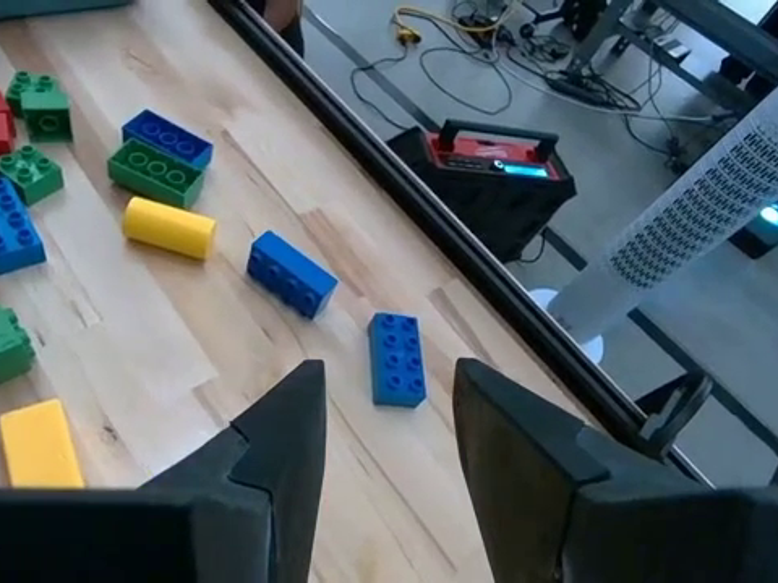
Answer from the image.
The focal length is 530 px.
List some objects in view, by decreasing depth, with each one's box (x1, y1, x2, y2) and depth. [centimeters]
- blue toy brick: [122, 110, 212, 170], 42.2 cm
- green toy brick: [5, 71, 60, 117], 40.7 cm
- green toy brick: [21, 89, 73, 143], 39.7 cm
- green toy brick: [107, 139, 204, 209], 39.7 cm
- blue toy brick: [246, 232, 337, 319], 37.0 cm
- yellow cylinder block: [122, 196, 216, 259], 36.9 cm
- blue toy brick: [368, 313, 426, 408], 36.1 cm

